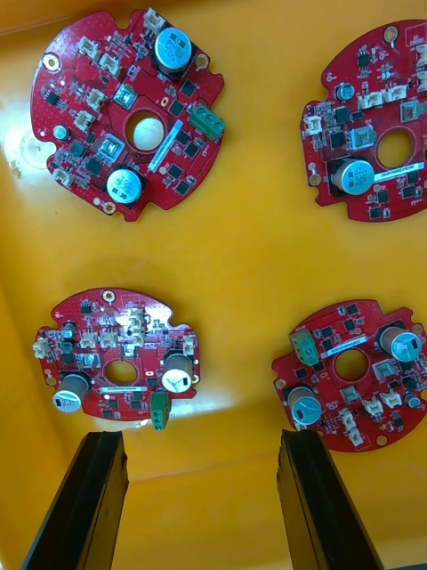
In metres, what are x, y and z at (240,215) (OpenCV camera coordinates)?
(0.019, -0.033, 0.188)

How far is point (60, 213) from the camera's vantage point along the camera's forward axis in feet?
0.612

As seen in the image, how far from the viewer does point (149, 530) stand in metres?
0.199

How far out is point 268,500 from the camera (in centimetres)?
20.0

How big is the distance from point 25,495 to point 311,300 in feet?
0.627

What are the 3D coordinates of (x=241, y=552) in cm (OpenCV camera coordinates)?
(1.9, 14.3, 17.9)

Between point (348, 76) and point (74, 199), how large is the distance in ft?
0.483

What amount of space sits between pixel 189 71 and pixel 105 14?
43mm

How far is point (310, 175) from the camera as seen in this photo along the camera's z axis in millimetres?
178

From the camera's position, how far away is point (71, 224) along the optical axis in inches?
7.41

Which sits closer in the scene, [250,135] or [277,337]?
[250,135]

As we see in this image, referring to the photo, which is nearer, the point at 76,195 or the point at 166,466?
the point at 76,195

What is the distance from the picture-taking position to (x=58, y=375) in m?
0.202

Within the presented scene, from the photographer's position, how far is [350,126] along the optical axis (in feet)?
0.553

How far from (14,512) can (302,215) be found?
217mm

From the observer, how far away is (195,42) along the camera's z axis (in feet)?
0.549

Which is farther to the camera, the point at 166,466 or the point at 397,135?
the point at 166,466

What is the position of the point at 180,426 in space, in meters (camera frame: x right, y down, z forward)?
(-0.016, 0.094, 0.220)

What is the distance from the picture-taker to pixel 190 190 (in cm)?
18.3

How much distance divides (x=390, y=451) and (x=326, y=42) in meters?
0.228

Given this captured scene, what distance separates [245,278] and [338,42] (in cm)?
12.6
